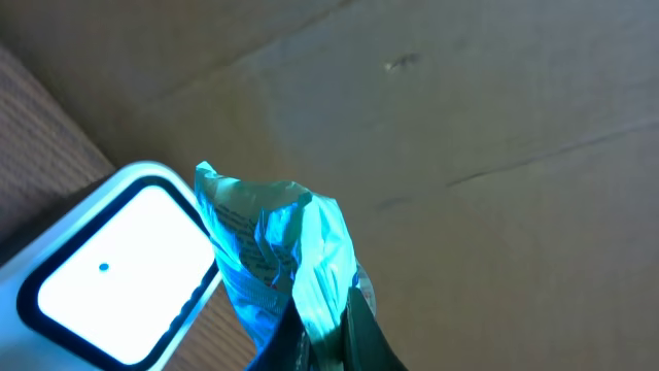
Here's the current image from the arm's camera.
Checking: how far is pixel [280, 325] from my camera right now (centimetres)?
It's roughly 7.0 cm from the lens.
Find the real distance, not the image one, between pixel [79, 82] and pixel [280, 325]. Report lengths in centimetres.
Close to 25.5 cm.
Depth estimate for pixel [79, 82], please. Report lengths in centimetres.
Estimated at 23.5 cm.
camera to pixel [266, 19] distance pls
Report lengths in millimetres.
Looks like 202 mm.
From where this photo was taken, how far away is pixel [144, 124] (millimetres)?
Estimated at 248 mm.
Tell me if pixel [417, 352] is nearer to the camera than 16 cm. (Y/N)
N.
